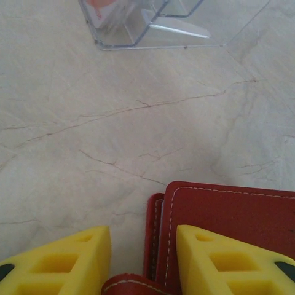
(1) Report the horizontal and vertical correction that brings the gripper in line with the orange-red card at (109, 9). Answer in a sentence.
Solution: It needs 16 mm to the left and 82 mm up.
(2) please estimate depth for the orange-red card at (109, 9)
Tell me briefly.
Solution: Close to 121 mm.
